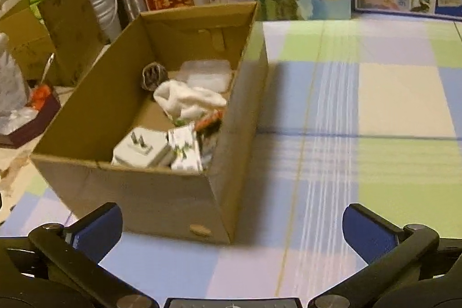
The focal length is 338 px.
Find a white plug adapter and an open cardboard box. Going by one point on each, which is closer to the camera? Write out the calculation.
White plug adapter: pixel (140, 151), depth ≈ 39.9 cm
Open cardboard box: pixel (139, 196), depth ≈ 31.5 cm
Compare the depths: 31.5 < 39.9
Closer: open cardboard box
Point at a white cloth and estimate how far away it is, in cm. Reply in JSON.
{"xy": [188, 97], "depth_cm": 48.3}
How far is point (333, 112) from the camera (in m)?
0.484
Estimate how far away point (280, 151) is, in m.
0.448
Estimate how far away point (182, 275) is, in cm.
33.7
